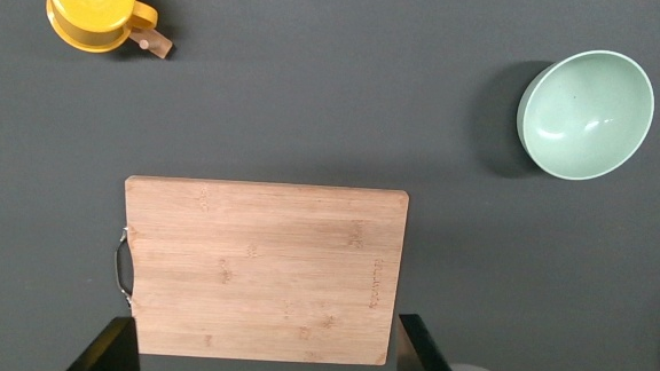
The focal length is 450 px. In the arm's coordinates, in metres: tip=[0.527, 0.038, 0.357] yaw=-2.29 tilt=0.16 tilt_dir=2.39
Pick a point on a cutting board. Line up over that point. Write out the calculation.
Cutting board: at (266, 271)
Spot straight below the gripper: (289, 152)
Gap right in the picture ≈ -0.031 m
Gap up in the picture ≈ -0.148 m
Picture right, in the arm's axes = (cos(yaw), sin(yaw)) = (cos(-2.29), sin(-2.29)) = (-0.659, -0.752)
Picture up, in the arm's axes = (-sin(yaw), cos(yaw)) = (0.752, -0.659)
Move = gap right × picture right + gap up × picture up = -0.031 × (-0.659, -0.752) + (-0.148) × (0.752, -0.659) = (-0.091, 0.121) m
Goal = tip + move = (0.527, 0.038) + (-0.091, 0.121) = (0.436, 0.159) m
Distance to move = √((-0.091)² + 0.121²) = 0.151 m
Lined up before moving (within 0.02 m)? 0.151 ≥ 0.02, so no
